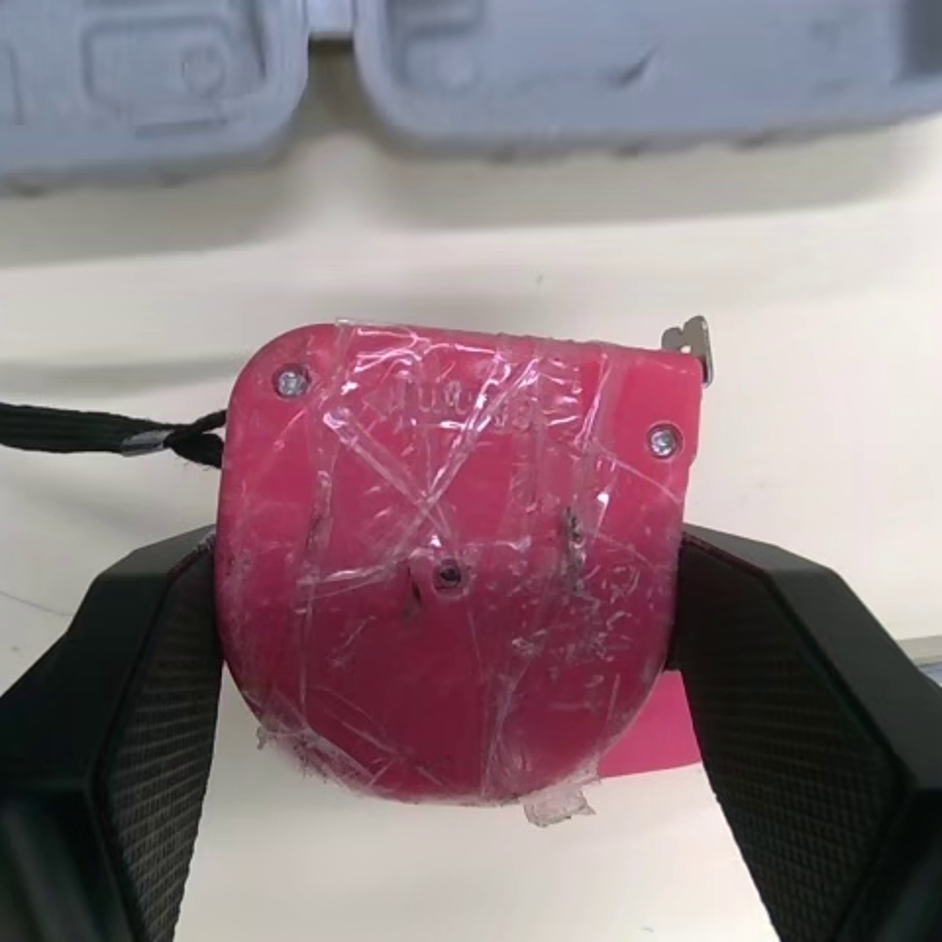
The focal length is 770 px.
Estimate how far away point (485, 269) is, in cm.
15.9
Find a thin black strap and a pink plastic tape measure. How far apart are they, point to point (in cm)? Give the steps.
Thin black strap: pixel (18, 426), depth: about 14.2 cm
Pink plastic tape measure: pixel (450, 521), depth: about 8.9 cm
Difference across the image: about 7.7 cm
Depth difference = 14.2 - 8.9 = 5.3 cm
Total distance = sqrt(difference across the image^2 + depth difference^2) = sqrt(7.7^2 + 5.3^2) = 9.3 cm
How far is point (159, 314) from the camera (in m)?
0.152
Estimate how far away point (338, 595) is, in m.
0.088
